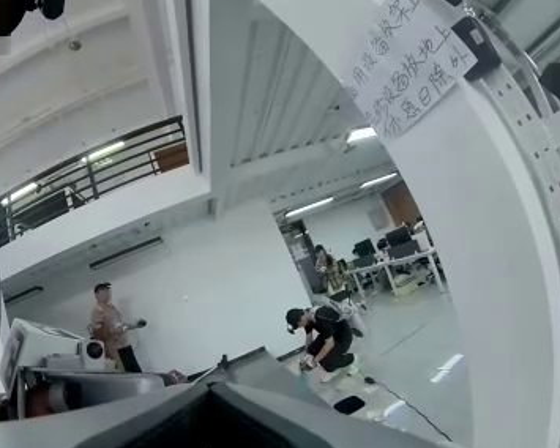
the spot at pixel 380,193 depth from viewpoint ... 609 centimetres
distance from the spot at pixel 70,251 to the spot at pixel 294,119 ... 320 centimetres
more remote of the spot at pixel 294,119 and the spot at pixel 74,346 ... the spot at pixel 294,119
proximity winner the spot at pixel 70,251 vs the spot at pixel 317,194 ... the spot at pixel 70,251
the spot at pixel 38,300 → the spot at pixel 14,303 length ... 53 centimetres
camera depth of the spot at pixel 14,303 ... 223 centimetres
